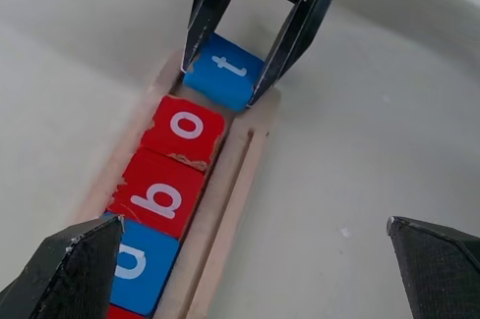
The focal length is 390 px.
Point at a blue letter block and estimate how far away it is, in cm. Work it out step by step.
Position in the image: (224, 72)
Endpoints: (197, 57), (253, 90)
Size in pixels = sqrt((253 - 197)^2 + (90 - 57)^2) = 65 px
Physical size: about 2.9 cm
Distance from the camera = focal length * physical size / size in pixels = 390 * 2.9 / 65 = 17.4 cm
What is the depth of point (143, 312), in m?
0.13
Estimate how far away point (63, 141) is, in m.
0.17
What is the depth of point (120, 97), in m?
0.18
